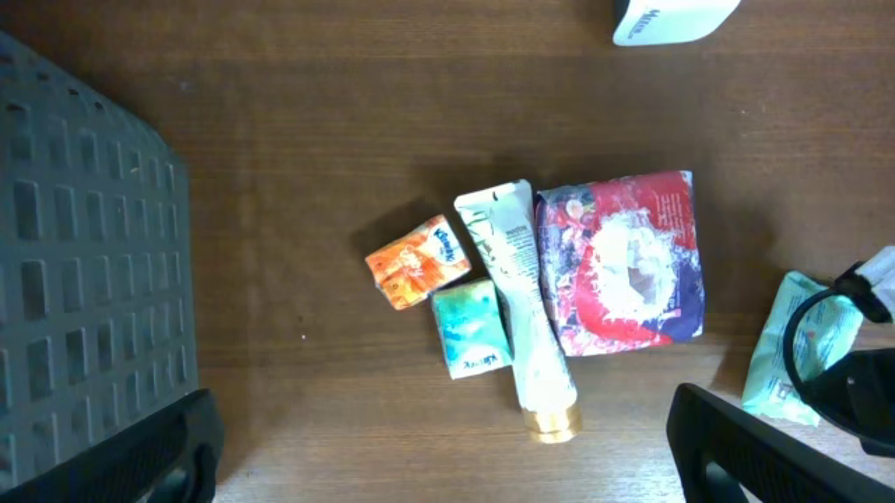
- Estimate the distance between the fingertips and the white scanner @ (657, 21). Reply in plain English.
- Approximately 39 cm.
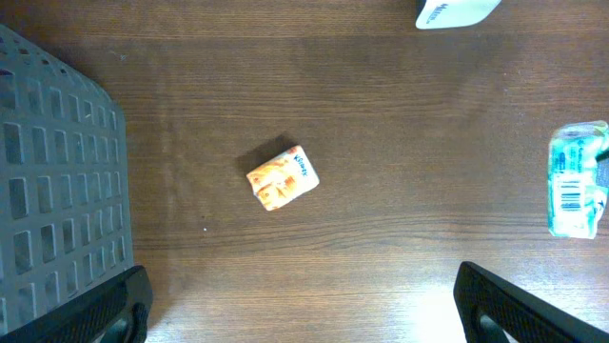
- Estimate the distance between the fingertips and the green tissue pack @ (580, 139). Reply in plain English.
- Approximately 23 cm.
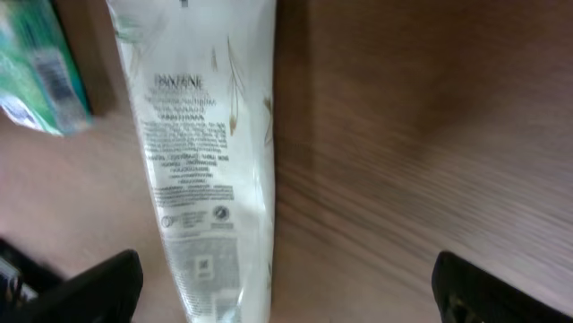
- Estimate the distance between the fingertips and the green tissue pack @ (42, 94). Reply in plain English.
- Approximately 17 cm.
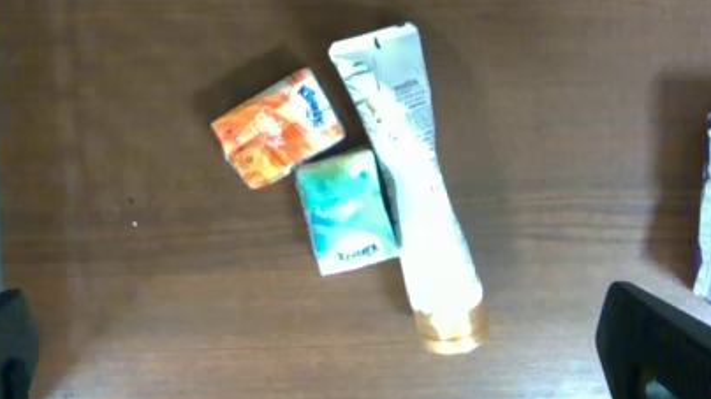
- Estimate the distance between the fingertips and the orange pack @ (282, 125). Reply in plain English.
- Approximately 28 cm.
